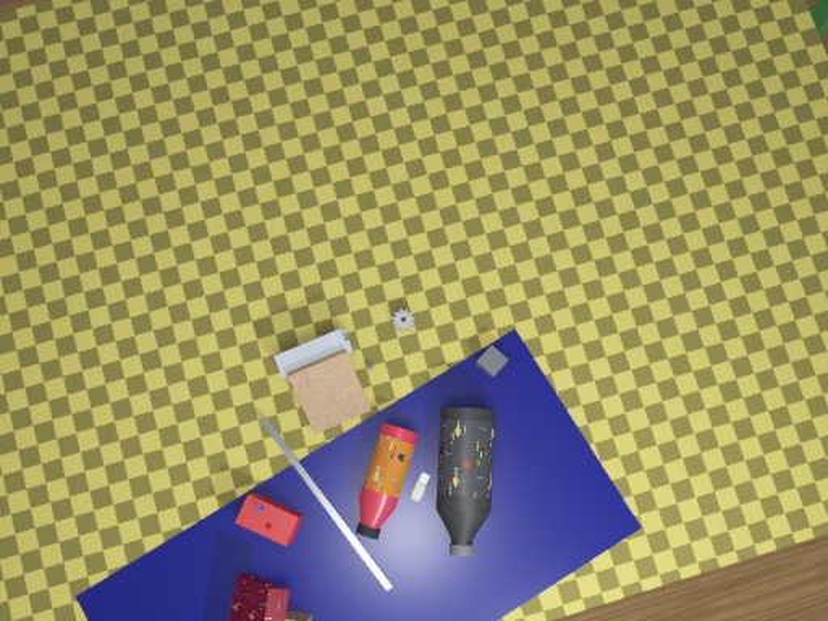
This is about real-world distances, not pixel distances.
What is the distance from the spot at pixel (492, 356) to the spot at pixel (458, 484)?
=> around 17.4 cm
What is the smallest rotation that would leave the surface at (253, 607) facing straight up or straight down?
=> around 57°
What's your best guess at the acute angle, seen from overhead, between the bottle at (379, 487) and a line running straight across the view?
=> around 72°
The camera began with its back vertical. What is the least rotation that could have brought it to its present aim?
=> around 80°
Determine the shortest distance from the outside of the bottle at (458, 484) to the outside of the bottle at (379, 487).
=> around 2.7 cm
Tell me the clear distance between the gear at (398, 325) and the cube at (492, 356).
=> around 9.6 cm
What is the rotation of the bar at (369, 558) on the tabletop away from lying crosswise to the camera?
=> around 52°
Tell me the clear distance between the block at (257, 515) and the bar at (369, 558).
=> around 2.9 cm
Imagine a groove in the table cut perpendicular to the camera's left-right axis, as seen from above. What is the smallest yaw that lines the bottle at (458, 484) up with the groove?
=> around 3°
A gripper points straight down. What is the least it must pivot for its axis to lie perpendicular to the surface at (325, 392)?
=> around 36°
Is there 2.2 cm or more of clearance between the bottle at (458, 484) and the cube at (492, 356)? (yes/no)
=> yes
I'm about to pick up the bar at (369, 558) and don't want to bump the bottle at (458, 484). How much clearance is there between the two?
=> around 8.4 cm
